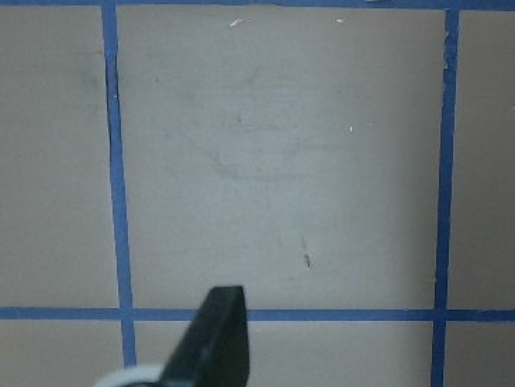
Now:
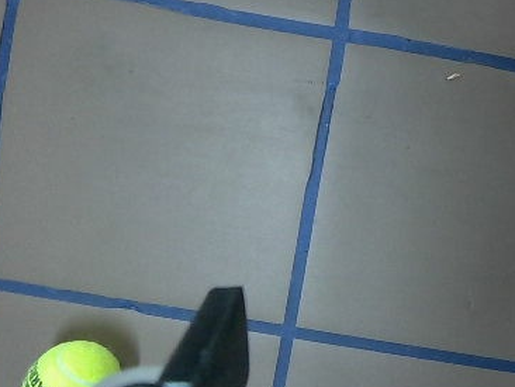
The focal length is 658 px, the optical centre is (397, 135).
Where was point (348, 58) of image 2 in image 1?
[121, 21]
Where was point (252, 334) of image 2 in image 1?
[88, 321]
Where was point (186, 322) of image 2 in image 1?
[21, 321]
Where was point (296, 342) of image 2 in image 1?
[137, 324]
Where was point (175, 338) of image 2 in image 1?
[14, 338]
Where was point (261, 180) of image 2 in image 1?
[61, 164]
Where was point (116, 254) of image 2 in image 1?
out of view
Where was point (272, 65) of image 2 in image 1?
[43, 42]
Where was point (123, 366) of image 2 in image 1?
out of view
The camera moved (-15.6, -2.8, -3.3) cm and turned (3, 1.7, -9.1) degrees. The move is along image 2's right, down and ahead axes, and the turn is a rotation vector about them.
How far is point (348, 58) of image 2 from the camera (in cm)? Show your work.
Match in image 1: (121, 21)
Lens distortion: small
Corrected for the turn = (121, 21) rotated by (-3, -1.7, 9.1) degrees = (120, 11)
Parallax in x = 120 − 348 = -228 px
Pixels from centre = 120 − 397 = -277 px
Depth = (focal length × move right − pixels from centre × move ahead) ÷ parallax = (658 × (-15.6) − (-277) × (-3.3)) ÷ (-228) = (-10264.8 − 914.1) ÷ (-228) = -11178.9 ÷ (-228) = 49.0 cm
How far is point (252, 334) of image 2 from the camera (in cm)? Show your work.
Match in image 1: (88, 321)
Lens distortion: small
Corrected for the turn = (88, 321) rotated by (-3, -1.7, 9.1) degrees = (30, 307)
Parallax in x = 30 − 252 = -222 px
Pixels from centre = 30 − 397 = -367 px
Depth = (focal length × move right − pixels from centre × move ahead) ÷ parallax = (658 × (-15.6) − (-367) × (-3.3)) ÷ (-222) = (-10264.8 − 1211.1) ÷ (-222) = -11475.9 ÷ (-222) = 51.7 cm
